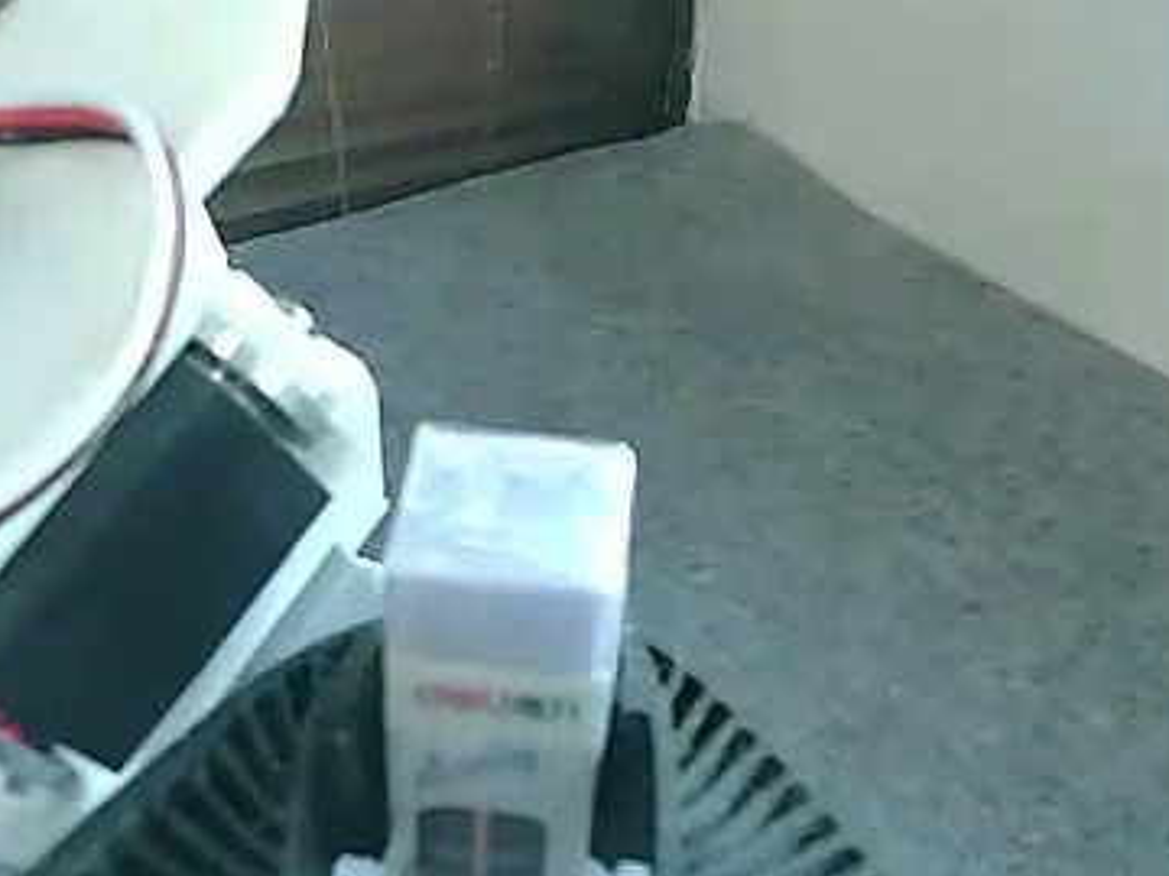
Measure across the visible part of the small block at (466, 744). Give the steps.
Physical size ≈ 1.7 cm
Edges: (389, 736), (602, 758)
Size in the image = √((602 - 389)² + (758 - 736)²) = 214 px
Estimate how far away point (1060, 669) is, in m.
0.441
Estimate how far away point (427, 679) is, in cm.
11.0
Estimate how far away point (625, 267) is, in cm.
65.6
